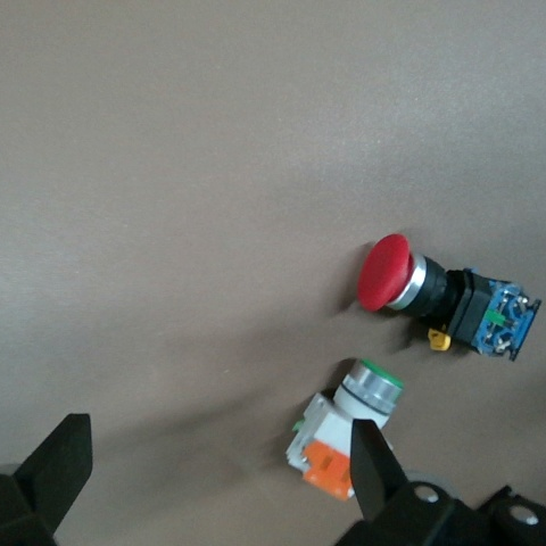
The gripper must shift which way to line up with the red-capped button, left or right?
right
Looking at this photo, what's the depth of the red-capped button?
8 inches
